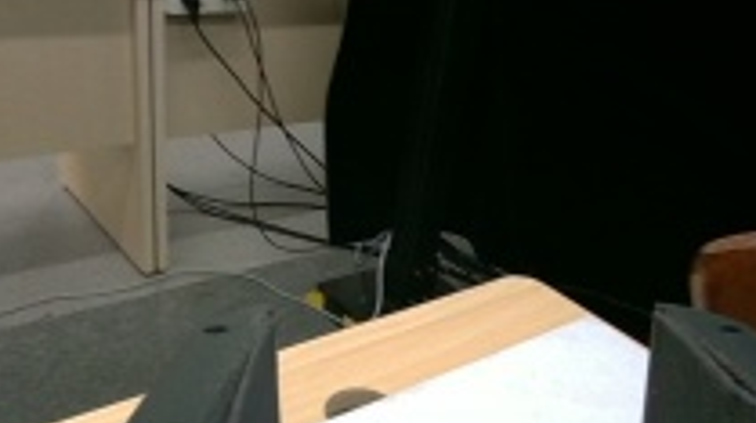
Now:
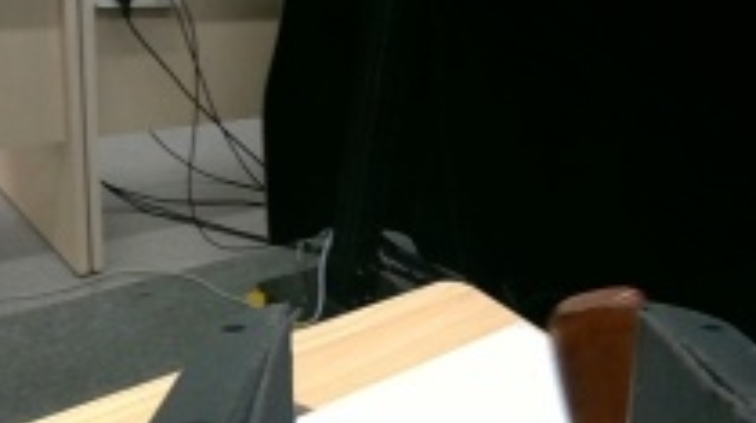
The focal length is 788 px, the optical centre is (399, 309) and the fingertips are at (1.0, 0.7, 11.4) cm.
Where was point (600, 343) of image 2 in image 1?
[743, 282]
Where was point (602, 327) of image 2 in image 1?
[744, 267]
